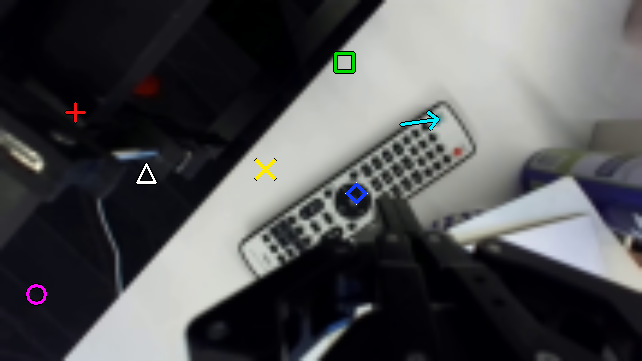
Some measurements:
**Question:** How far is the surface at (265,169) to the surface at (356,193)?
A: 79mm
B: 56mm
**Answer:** A

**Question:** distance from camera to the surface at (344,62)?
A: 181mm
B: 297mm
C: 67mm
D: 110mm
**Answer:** B

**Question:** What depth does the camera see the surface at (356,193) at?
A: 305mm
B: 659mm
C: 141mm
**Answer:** A

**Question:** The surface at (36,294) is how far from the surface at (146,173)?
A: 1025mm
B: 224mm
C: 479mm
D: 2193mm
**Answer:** C

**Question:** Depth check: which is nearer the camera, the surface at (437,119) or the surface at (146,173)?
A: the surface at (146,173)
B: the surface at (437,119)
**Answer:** B

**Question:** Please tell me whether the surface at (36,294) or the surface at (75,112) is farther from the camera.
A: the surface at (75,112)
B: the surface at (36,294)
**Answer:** B

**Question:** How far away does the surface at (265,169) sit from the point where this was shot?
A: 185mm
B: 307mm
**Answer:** B

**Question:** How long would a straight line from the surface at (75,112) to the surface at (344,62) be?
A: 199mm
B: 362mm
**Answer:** A

